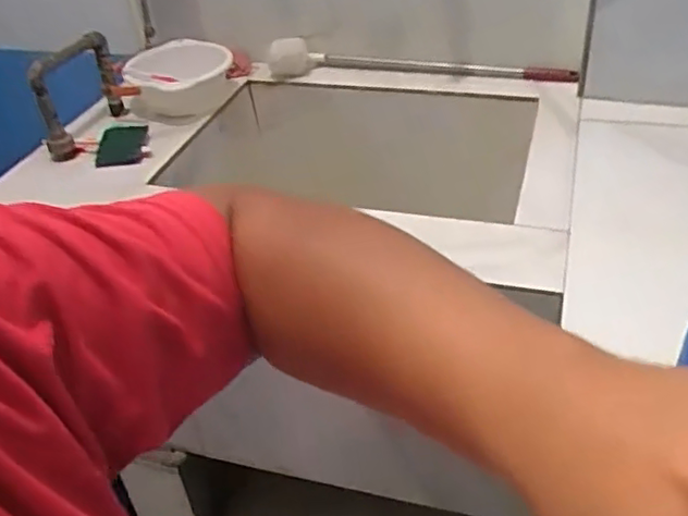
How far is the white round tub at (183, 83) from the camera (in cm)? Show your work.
Edges: (123, 80), (230, 80)
True size: about 21.0 cm
Apparent size = 230 - 123 = 107 px
Focal length: about 690 px
Depth = focal length * true size / apparent size = 690 * 21.0 / 107 = 135.4 cm
